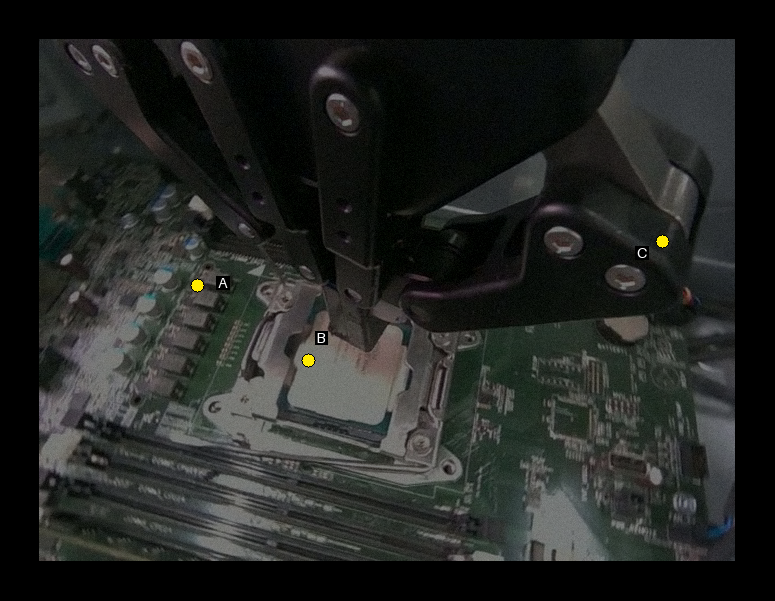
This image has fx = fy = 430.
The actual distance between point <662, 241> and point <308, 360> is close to 13.7 cm.
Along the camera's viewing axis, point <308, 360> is 17.6 cm out.
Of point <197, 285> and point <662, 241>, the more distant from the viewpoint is point <197, 285>.
